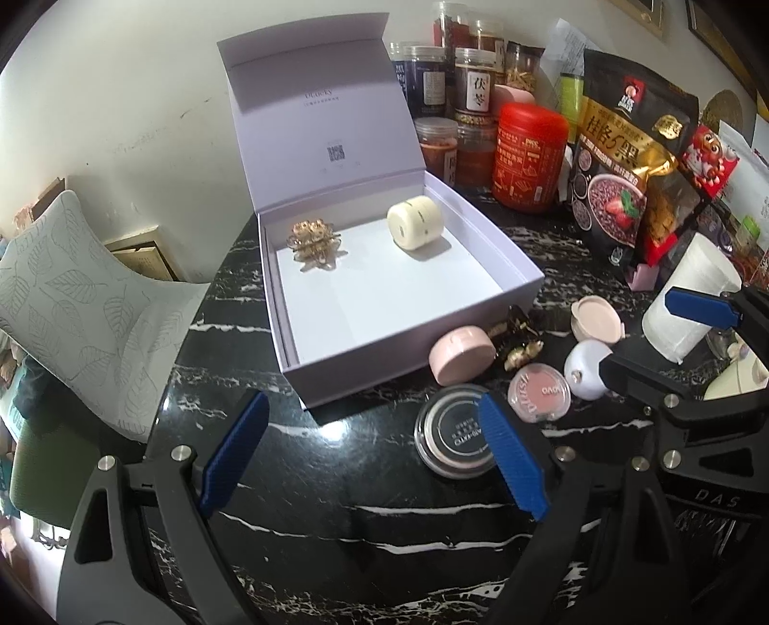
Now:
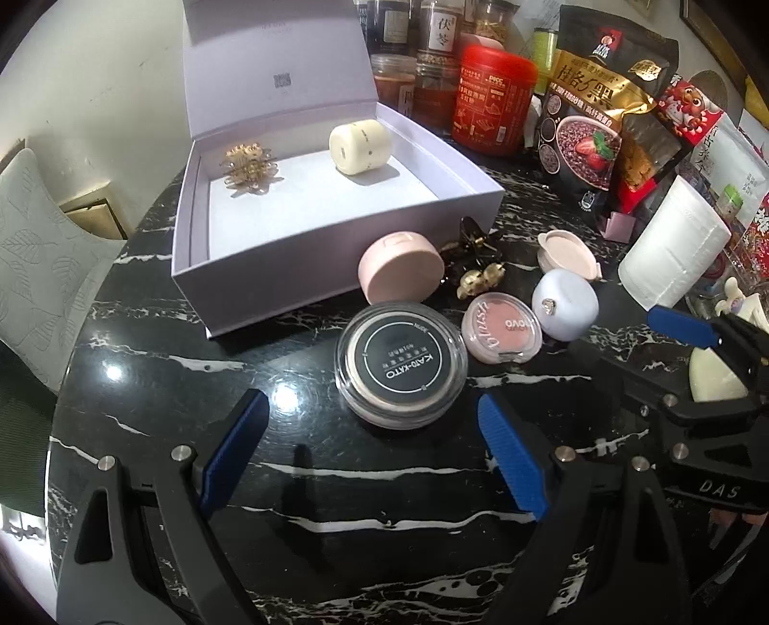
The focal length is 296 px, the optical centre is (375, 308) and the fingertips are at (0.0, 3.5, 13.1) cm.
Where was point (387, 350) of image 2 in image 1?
[454, 423]
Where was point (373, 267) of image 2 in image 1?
[442, 359]
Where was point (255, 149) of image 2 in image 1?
[320, 226]
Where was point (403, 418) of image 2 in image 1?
[465, 471]
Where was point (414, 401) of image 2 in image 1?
[473, 460]
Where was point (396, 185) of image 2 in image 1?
[450, 260]
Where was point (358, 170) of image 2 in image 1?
[416, 246]
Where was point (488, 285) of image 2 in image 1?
[529, 358]
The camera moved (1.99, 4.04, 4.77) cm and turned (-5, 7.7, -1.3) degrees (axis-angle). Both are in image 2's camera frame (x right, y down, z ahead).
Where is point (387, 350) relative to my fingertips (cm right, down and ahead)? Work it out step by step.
In image 1: (454, 423)
Lens distortion: too large to triangulate
Depth ≈ 14.2 cm
Right of the camera = (x - centre x) * depth / focal length = (387 - 375) * 14.2 / 296 = 0.6 cm
Down from the camera = (y - centre y) * depth / focal length = (350 - 308) * 14.2 / 296 = 2.0 cm
From the fingertips = (right, down, depth) - fingertips = (0.6, 2.0, 14.2) - (0.0, 3.5, 13.1) = (0.6, -1.5, 1.1) cm
If I closed now, would that point be between the fingertips? maybe
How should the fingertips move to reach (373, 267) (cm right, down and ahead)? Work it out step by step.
In image 1: (442, 359)
Lens distortion: small
With the camera's turn undone = (442, 359) rotated by (5, -7.7, 1.3) degrees = (400, 333)
Shift in y = 333 - 267 = 66 px
Pixels from centre = 333 - 308 = 25 px
Depth = (focal length * move down - pixels from centre * move ahead) / shift = (296 * 4.04 - 25 * 4.77) / 66 = (1195.84 - 119.25) / 66 = 1076.59 / 66 = 16.3 cm
Right of the camera = (x - centre x) * depth / focal length = (373 - 375) * 16.3 / 296 = -0.1 cm
Down from the camera = (y - centre y) * depth / focal length = (267 - 308) * 16.3 / 296 = -2.3 cm
From the fingertips = (right, down, depth) - fingertips = (-0.1, -2.3, 16.3) - (0.0, 3.5, 13.1) = (-0.1, -5.8, 3.2) cm
If I closed now, would that point be between the fingertips? no
